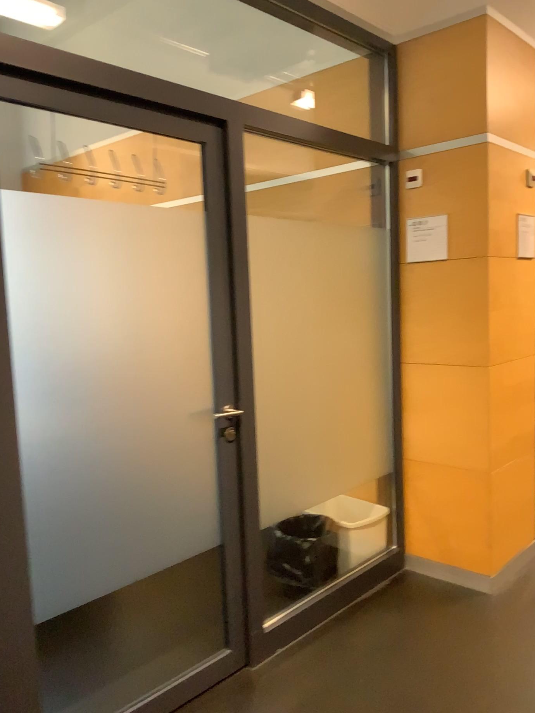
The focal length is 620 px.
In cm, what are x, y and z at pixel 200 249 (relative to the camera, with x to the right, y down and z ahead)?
(-24, -38, 222)

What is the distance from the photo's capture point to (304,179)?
3.42m

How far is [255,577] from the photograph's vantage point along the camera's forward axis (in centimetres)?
240

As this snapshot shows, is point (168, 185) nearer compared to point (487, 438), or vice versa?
point (487, 438)

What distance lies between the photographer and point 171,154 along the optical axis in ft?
14.2

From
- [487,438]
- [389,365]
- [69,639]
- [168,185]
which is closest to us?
[69,639]

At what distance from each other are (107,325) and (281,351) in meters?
0.81

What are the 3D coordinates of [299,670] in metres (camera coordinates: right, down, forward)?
(0.12, 1.20, 2.36)

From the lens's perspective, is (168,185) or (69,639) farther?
(168,185)

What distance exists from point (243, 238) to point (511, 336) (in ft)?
4.79

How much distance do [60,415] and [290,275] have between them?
44.6 inches

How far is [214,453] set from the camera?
90.7 inches

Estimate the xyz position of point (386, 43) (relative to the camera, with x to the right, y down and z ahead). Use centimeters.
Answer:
(58, -152, 301)

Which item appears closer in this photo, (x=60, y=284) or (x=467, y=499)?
(x=60, y=284)

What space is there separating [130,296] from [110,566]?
2.84 ft

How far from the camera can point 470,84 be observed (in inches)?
108

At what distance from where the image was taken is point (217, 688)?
2.28 metres

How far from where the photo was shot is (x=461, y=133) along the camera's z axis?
9.15ft

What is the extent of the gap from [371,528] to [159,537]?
1478 millimetres

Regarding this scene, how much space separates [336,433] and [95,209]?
1596 mm

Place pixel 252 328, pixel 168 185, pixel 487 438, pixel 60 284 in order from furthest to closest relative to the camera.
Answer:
1. pixel 168 185
2. pixel 487 438
3. pixel 252 328
4. pixel 60 284

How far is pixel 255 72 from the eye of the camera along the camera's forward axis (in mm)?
3716

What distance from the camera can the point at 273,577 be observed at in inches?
119
